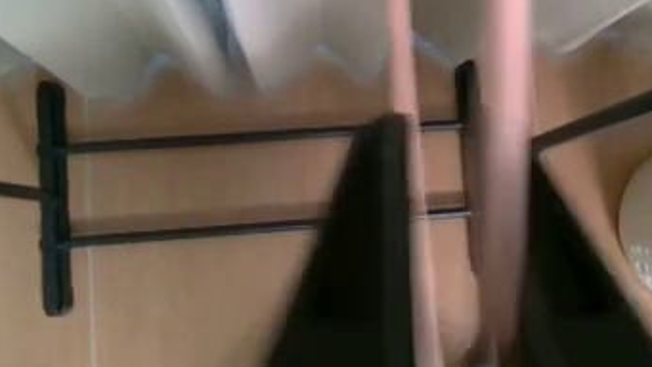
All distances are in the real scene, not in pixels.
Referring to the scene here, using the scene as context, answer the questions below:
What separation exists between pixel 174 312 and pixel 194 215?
172 mm

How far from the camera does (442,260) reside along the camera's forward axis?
3.709 feet

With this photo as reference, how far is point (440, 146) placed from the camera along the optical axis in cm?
115.7

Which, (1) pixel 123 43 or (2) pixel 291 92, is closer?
(1) pixel 123 43

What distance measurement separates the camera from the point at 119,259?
1.13 m

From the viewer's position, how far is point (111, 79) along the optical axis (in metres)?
1.08

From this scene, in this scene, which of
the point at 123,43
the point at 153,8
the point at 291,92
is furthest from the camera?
the point at 291,92

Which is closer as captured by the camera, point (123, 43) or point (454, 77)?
point (123, 43)

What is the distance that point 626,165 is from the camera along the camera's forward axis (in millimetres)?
1158

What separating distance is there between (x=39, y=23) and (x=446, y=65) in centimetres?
69.3

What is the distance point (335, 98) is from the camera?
116.9 cm

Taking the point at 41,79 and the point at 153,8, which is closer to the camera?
the point at 153,8

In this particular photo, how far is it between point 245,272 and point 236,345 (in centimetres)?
12.6

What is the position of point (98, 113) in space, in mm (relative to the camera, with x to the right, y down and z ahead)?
(-403, -127, 1157)

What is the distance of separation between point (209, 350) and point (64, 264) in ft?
0.94

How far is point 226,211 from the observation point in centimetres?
114.2

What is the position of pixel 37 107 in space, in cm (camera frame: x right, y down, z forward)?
(-49.6, -13.3, 112.8)

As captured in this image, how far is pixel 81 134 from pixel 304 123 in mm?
395

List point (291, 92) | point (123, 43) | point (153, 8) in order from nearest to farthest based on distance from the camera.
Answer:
1. point (153, 8)
2. point (123, 43)
3. point (291, 92)

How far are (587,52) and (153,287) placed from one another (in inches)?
36.58

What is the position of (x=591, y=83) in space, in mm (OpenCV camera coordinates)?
(525, -199, 1178)

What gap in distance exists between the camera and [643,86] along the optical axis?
1.18 meters

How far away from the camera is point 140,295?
3.700 feet
